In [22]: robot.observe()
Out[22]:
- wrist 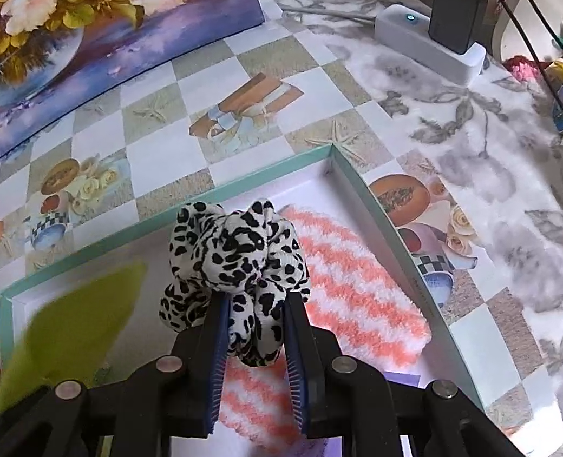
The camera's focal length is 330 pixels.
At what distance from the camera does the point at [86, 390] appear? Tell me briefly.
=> The point at [86, 390] sits about 6.5 cm away.
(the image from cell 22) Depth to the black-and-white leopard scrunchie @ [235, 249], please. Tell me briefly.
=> I'd estimate 11.3 cm.
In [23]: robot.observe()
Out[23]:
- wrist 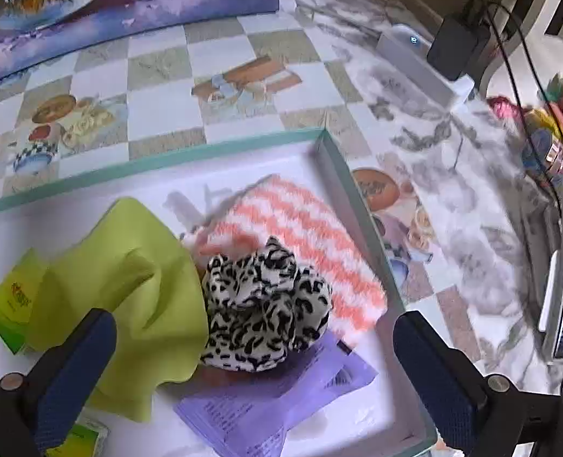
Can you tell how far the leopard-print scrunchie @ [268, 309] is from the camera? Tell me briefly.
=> The leopard-print scrunchie @ [268, 309] sits about 15.3 cm away.
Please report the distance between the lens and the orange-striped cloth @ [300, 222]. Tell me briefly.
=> Maybe 21.4 cm.
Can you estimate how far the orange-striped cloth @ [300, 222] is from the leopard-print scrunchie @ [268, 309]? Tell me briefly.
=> Just about 7.6 cm.
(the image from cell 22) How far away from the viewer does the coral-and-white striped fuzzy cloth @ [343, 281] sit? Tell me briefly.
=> About 18.0 cm.
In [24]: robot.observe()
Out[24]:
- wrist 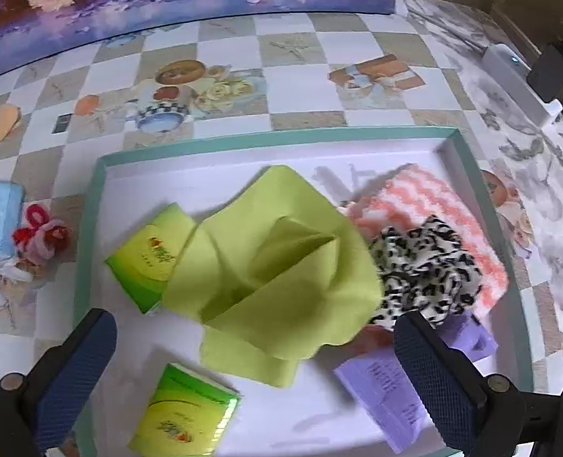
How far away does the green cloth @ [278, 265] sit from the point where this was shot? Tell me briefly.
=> 19.6 cm from the camera.
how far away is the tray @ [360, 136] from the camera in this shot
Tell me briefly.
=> 24.1 cm from the camera.
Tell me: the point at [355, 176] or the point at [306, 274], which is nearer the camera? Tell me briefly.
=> Going with the point at [306, 274].
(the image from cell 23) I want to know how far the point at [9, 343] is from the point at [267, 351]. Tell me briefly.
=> I'd say 16.9 cm.
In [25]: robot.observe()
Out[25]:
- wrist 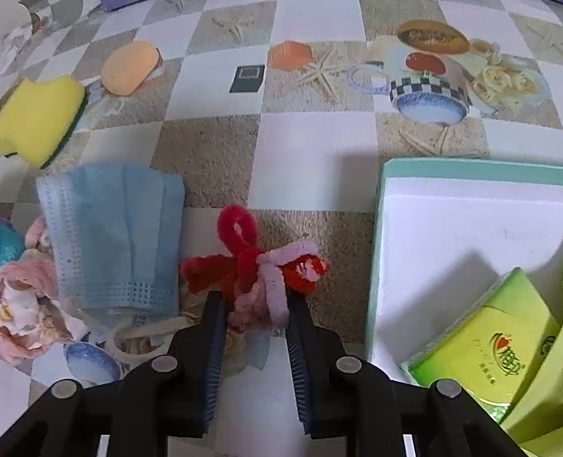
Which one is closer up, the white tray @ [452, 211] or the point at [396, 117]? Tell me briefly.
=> I'd say the white tray @ [452, 211].
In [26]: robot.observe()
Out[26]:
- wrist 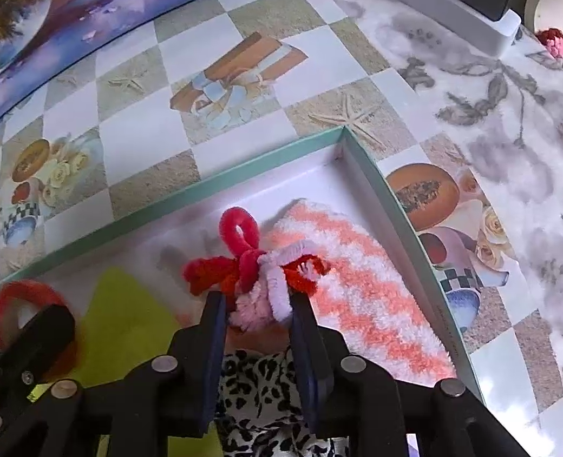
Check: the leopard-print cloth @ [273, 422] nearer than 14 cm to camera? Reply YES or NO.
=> YES
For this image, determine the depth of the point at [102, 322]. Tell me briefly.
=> The depth is 16.7 cm.
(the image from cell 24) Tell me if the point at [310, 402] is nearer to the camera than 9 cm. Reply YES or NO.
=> NO
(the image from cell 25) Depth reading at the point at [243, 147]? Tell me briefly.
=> Looks like 18.1 cm.
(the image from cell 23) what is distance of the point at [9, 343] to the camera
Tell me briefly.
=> It's roughly 15.2 cm from the lens.
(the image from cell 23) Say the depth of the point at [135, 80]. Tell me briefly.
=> 28.2 cm.
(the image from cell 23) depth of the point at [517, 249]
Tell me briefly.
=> Depth: 24.4 cm.
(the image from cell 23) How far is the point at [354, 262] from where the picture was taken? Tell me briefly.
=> Roughly 19.7 cm.
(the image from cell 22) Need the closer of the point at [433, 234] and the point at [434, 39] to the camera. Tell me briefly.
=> The nearer one is the point at [433, 234].
